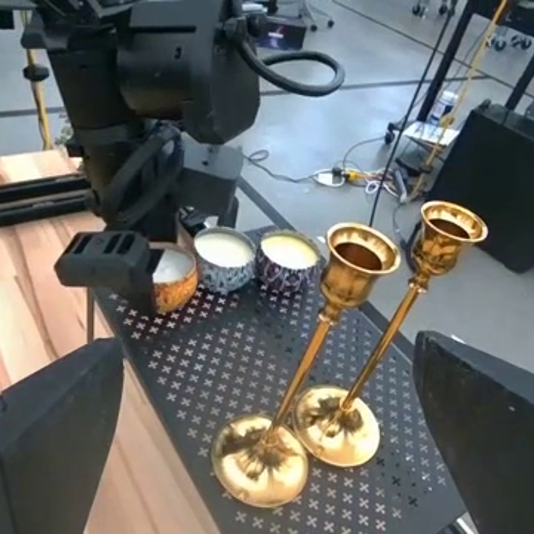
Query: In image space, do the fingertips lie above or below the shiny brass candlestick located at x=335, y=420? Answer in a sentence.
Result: In the camera image, the fingertips are above the shiny brass candlestick located at x=335, y=420.
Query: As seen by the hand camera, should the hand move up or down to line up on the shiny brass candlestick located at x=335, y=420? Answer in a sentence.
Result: Head down to aim at the shiny brass candlestick located at x=335, y=420.
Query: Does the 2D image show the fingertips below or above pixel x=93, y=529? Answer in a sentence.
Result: The fingertips appear above pixel x=93, y=529 in the 2D image.
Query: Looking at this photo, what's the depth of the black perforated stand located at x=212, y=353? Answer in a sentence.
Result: That's 0.396 m.
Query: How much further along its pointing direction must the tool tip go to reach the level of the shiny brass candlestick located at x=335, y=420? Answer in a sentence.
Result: The shiny brass candlestick located at x=335, y=420 is 0.192 m ahead.
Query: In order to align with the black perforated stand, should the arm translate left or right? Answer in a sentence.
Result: For the black perforated stand, it's left.
